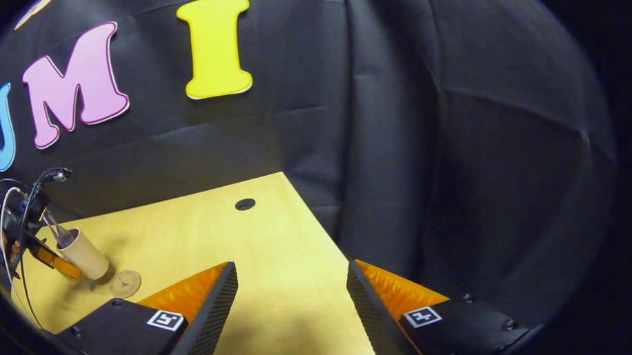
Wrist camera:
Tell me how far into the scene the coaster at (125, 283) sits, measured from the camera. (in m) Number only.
0.261
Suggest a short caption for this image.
Gripper above a wooden table
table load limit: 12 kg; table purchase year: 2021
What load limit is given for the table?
12 kg
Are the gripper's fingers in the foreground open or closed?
They are open, with a gap between them.
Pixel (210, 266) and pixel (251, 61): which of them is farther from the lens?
pixel (251, 61)
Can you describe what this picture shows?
A wide-angle view past two black and orange gripper fingers shows a light wooden table with a cup and a round coaster on it, in front of black sheeting with large colourful letters.
